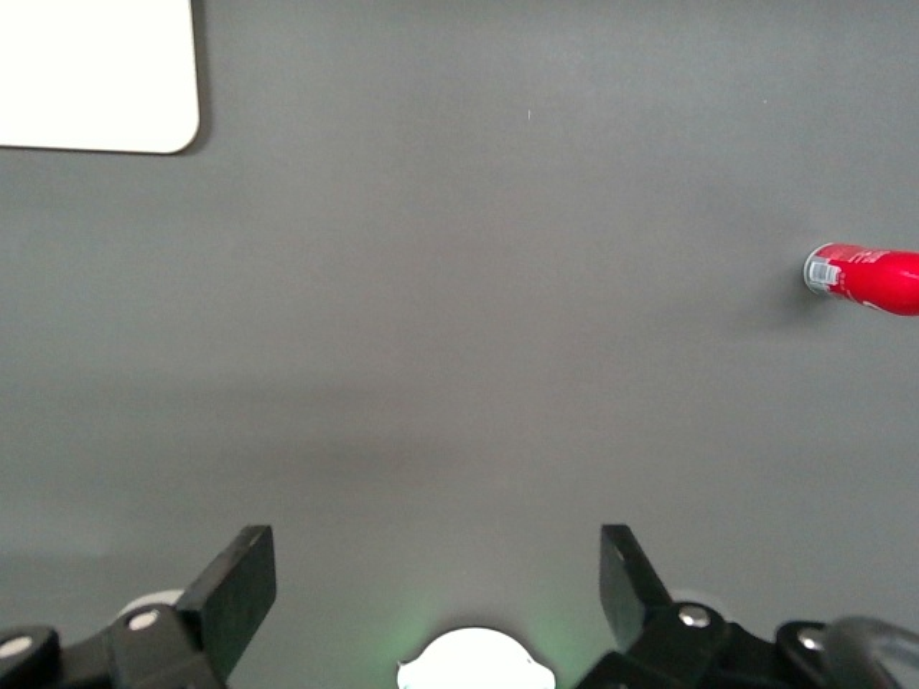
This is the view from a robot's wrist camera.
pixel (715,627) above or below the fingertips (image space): Below.
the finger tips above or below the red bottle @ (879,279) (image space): Below.
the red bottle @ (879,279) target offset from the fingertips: Right: 33.2 centimetres, up: 6.9 centimetres, forward: 28.7 centimetres.
